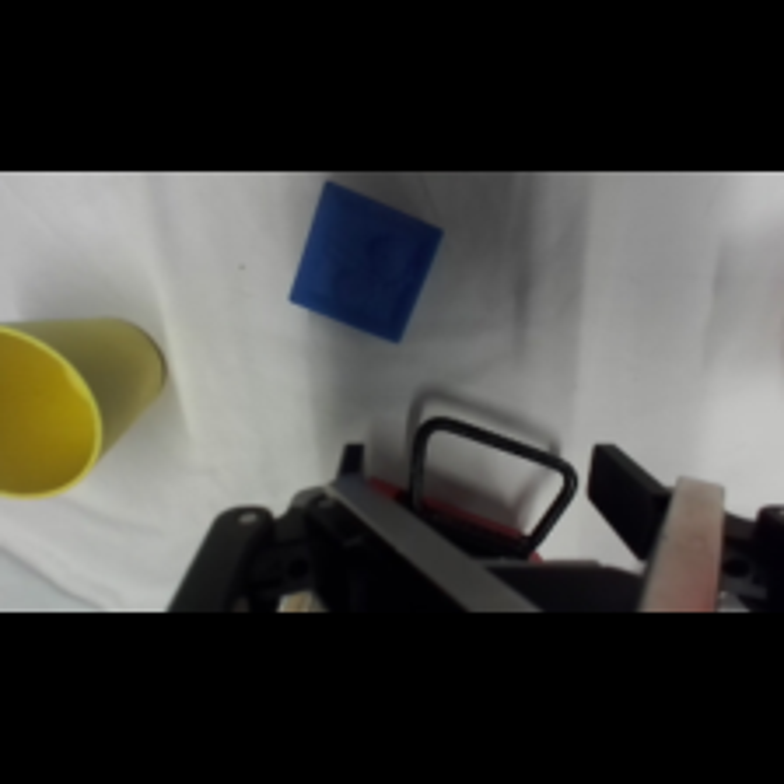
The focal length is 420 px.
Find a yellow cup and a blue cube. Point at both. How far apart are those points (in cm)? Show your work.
Yellow cup: pixel (71, 404), depth ≈ 25.2 cm
Blue cube: pixel (365, 260), depth ≈ 19.7 cm
Difference in the image plane ≈ 19.1 cm
Depth difference = 25.2 - 19.7 = 5.5 cm
Straight-line distance = sqrt(difference in the image plane^2 + depth difference^2) = sqrt(19.1^2 + 5.5^2) = 19.9 cm
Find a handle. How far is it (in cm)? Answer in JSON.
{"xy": [491, 477], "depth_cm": 28.6}
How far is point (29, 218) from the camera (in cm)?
23.1
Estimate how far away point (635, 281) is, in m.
0.250
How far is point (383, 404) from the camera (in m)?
0.269
